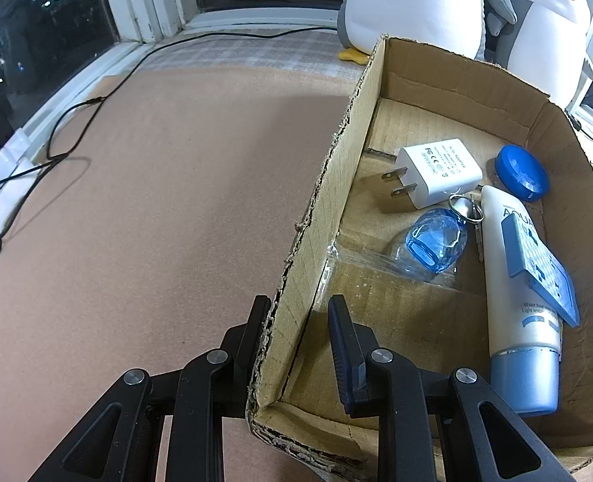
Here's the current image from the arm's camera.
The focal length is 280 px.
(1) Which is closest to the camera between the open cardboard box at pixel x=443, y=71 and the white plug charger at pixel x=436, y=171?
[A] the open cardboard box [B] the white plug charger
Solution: [B]
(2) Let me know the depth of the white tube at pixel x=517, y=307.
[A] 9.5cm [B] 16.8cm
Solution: [A]
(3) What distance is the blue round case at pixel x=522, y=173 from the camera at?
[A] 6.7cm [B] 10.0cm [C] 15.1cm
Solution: [C]
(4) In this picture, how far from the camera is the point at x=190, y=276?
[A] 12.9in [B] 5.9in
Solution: [B]
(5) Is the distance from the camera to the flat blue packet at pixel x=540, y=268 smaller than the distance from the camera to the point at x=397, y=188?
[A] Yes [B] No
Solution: [A]
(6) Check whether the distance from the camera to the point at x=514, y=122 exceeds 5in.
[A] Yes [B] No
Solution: [A]
